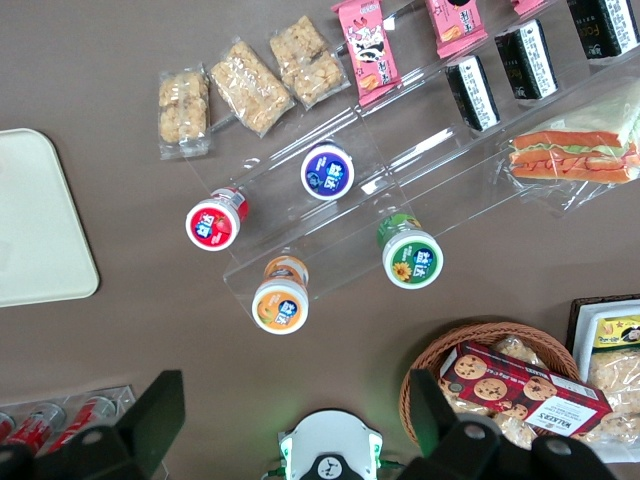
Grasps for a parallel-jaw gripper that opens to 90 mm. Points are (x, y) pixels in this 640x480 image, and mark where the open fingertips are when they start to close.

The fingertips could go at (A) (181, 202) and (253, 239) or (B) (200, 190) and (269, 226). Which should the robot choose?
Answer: A

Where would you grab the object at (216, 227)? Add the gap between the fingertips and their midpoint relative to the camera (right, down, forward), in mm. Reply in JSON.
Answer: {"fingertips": [[193, 196], [244, 241]], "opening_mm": 75, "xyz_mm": [-119, -24, 438]}

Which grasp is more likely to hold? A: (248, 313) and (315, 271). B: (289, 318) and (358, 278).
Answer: A

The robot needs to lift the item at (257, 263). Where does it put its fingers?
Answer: [[244, 303], [311, 323]]

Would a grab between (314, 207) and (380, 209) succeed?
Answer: No

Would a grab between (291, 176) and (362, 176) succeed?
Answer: Yes

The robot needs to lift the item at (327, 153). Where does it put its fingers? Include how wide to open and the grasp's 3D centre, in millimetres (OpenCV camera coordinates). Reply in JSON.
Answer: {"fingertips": [[293, 171], [361, 167]], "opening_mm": 74, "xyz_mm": [3, -78, 422]}

